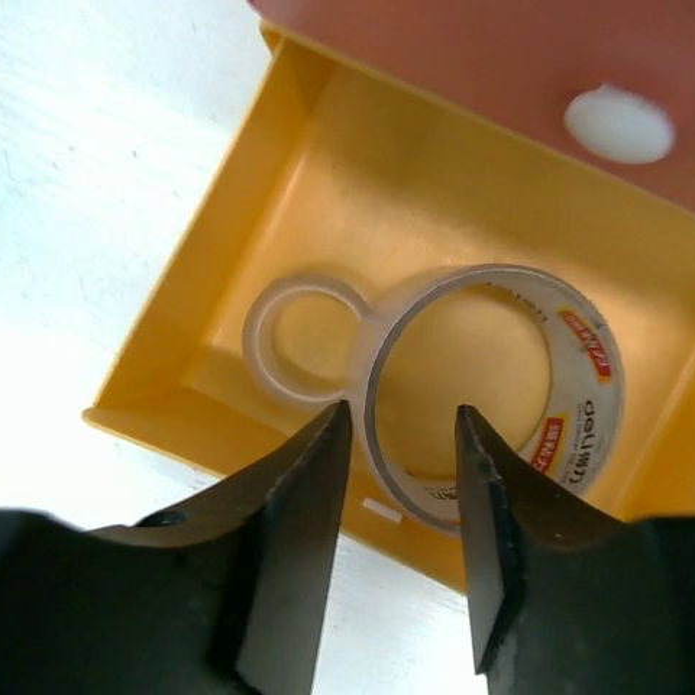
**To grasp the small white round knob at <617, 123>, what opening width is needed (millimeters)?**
21mm

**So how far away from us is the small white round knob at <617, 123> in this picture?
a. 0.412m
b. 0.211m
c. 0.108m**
c. 0.108m

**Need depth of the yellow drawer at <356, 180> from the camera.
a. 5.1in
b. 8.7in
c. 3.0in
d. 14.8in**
b. 8.7in

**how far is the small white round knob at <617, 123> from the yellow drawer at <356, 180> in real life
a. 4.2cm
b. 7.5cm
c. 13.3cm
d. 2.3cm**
c. 13.3cm

